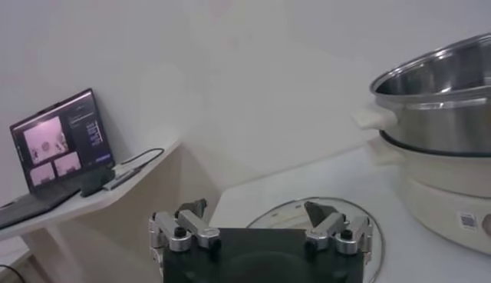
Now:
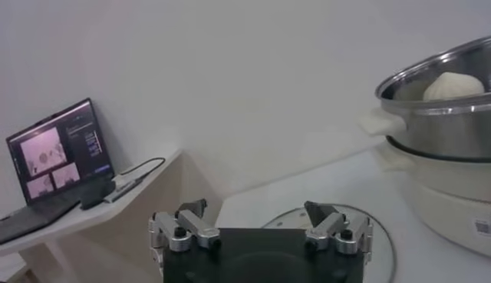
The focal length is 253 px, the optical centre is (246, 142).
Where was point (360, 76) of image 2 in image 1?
[359, 71]
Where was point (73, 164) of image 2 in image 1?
[74, 153]
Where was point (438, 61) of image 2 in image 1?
[434, 57]
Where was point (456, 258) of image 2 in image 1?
[442, 250]
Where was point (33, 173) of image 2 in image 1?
[35, 161]
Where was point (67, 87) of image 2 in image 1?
[69, 76]
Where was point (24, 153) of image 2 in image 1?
[27, 141]
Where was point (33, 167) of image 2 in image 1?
[36, 155]
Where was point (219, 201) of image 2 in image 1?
[218, 192]
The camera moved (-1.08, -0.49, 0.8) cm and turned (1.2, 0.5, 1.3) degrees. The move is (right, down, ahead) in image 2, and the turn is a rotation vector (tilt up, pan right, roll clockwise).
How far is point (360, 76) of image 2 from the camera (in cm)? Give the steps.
Match in image 1: (359, 71)
Lens distortion: small
With the camera's turn undone = (359, 71) rotated by (-1.2, -0.5, -1.3) degrees = (354, 74)
Shift in x = 354 − 360 = -6 px, too small to triangulate
Depth ≈ 64.7 cm
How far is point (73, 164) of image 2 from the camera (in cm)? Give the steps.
Match in image 1: (74, 153)
Lens distortion: small
With the camera's turn undone = (74, 153) rotated by (-1.2, -0.5, -1.3) degrees = (71, 162)
Shift in x = 71 − 73 = -2 px, too small to triangulate
Depth ≈ 79.2 cm
